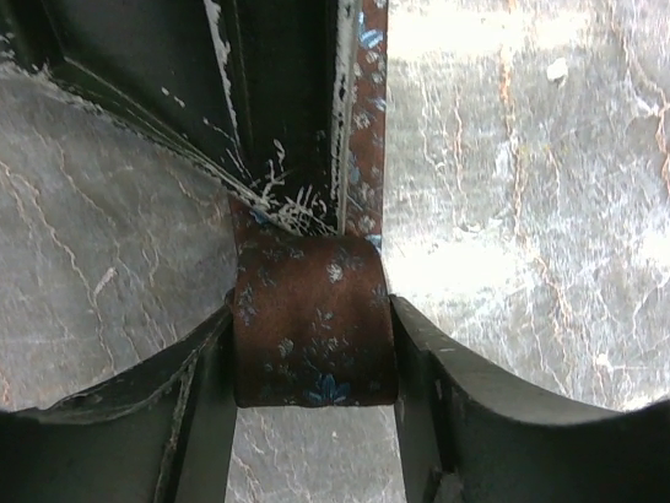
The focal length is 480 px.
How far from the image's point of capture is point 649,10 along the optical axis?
0.466ft

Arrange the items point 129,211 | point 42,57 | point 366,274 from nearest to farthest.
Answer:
point 42,57
point 366,274
point 129,211

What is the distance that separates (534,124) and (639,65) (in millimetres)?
36

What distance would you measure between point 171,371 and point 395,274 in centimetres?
8.4

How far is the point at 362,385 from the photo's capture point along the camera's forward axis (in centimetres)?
11.5

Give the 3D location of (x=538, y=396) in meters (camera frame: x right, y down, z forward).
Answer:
(0.032, 0.023, 0.077)

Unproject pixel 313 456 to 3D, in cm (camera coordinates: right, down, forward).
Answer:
(-0.8, 7.2, 16.8)

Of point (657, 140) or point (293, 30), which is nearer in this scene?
point (293, 30)

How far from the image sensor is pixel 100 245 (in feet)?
0.468

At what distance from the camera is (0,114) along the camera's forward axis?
0.430ft

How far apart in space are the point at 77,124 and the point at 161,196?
0.099 ft

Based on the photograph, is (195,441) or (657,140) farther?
(657,140)

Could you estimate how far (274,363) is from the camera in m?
0.115

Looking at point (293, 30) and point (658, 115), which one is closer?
point (293, 30)

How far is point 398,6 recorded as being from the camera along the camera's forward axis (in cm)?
13.5

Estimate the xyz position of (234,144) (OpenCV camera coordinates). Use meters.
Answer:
(-0.023, -0.024, 0.108)

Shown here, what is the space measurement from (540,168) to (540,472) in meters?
0.118

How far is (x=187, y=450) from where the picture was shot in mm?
83

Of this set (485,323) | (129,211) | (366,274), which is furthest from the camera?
(485,323)

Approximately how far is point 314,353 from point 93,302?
78 mm

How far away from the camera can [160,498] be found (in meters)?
0.070

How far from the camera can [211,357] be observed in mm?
102
